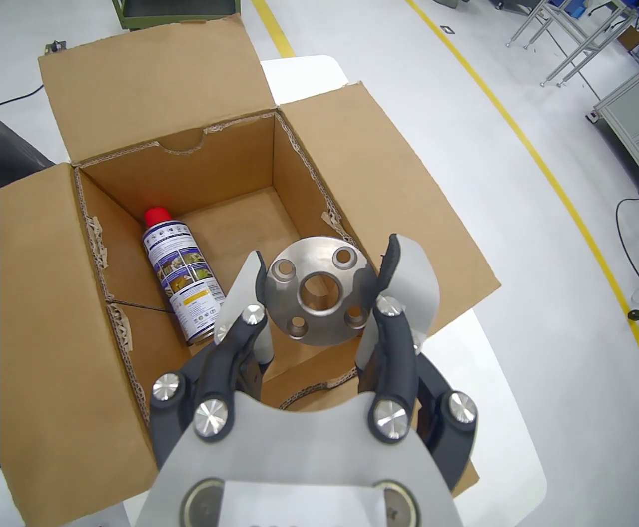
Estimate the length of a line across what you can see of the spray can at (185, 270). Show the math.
True size ≈ 6.0 cm
Opposite edges: (160, 282), (205, 261)
Size in the image = √((205 - 160)² + (282 - 261)²) = 50 px
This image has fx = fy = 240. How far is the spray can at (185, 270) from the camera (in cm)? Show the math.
Depth = focal length × true size / size in the image = 240 × 6.0 / 50 = 28.8 cm
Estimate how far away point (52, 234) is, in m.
0.200
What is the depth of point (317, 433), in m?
0.053
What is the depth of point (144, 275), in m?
0.289
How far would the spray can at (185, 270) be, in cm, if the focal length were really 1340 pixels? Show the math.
Depth = focal length × true size / size in the image = 1340 × 6.0 / 50 = 160.8 cm
